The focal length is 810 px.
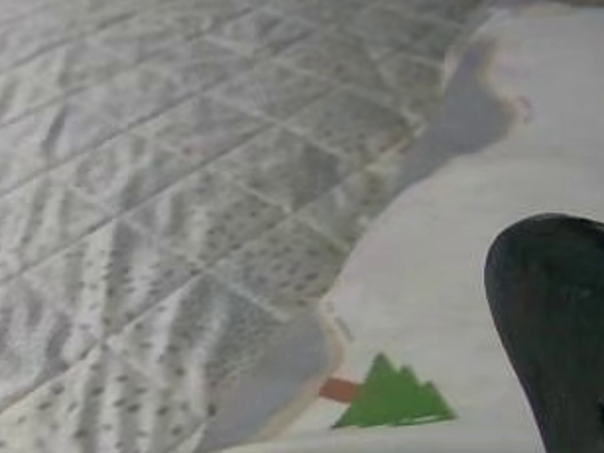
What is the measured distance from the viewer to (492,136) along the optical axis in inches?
18.89

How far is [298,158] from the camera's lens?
70.7cm

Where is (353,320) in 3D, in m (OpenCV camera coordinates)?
(0.023, 0.045, 0.393)

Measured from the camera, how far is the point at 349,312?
0.399 meters

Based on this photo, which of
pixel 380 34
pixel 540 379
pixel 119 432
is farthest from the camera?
pixel 380 34

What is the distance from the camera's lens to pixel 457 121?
20.83 inches

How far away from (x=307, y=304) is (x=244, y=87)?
29.9 centimetres

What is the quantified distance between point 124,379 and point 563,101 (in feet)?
1.039

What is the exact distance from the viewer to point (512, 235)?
0.349 ft

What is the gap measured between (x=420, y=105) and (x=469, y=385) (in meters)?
0.471

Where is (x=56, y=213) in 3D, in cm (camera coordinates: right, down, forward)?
(-20.1, -1.0, 63.9)

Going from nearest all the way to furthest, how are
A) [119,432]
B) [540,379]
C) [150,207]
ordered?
1. [540,379]
2. [119,432]
3. [150,207]

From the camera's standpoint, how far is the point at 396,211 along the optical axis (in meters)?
0.450

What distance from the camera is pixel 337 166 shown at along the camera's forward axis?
700 mm

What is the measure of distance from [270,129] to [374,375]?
417mm

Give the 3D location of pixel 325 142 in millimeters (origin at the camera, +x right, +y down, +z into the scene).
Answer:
(19, -74, 726)

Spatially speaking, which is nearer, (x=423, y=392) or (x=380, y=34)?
(x=423, y=392)

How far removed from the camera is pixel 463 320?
0.366 m

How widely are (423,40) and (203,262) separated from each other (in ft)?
1.327

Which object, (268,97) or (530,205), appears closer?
(530,205)

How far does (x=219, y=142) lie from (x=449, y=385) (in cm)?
42.6

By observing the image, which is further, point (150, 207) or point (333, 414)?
point (150, 207)

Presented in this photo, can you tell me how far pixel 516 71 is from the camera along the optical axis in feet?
1.788
